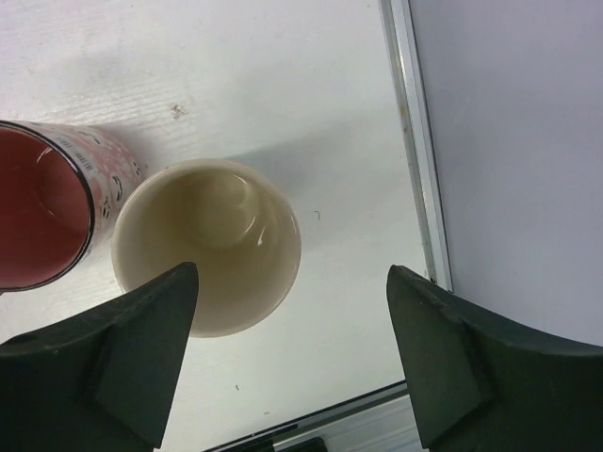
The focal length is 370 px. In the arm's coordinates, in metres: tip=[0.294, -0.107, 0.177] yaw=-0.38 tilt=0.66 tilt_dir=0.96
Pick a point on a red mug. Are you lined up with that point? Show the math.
Red mug: pixel (44, 188)
Going straight down, the gripper lands at: (272, 230)
Gap right in the image ≈ -0.164 m
Gap up in the image ≈ 0.014 m
Image right, in the arm's axes = (cos(yaw), sin(yaw)) = (cos(-0.38), sin(-0.38)) = (0.929, -0.371)
Image up, in the arm's axes = (-sin(yaw), cos(yaw)) = (0.371, 0.929)
Move = gap right × image right + gap up × image up = -0.164 × (0.929, -0.371) + 0.014 × (0.371, 0.929) = (-0.147, 0.074) m
Target = tip + move = (0.294, -0.107) + (-0.147, 0.074) = (0.147, -0.033) m
Length of the move = √((-0.147)² + 0.074²) = 0.165 m
Lined up (within 0.02 m)? 0.165 ≥ 0.02, so no
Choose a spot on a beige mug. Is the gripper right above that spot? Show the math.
Beige mug: pixel (208, 212)
Going straight down, the gripper lands at: (272, 230)
Gap right in the image ≈ -0.042 m
Gap up in the image ≈ -0.008 m, after correcting for the viewing angle (in raw pixels, the point is above the landing spot)
Image right, in the arm's axes = (cos(yaw), sin(yaw)) = (cos(-0.38), sin(-0.38)) = (0.929, -0.371)
Image up, in the arm's axes = (-sin(yaw), cos(yaw)) = (0.371, 0.929)
Move = gap right × image right + gap up × image up = -0.042 × (0.929, -0.371) + (-0.008) × (0.371, 0.929) = (-0.042, 0.008) m
Target = tip + move = (0.294, -0.107) + (-0.042, 0.008) = (0.252, -0.099) m
Length of the move = √((-0.042)² + 0.008²) = 0.043 m
Lined up (within 0.02 m)? 0.043 ≥ 0.02, so no
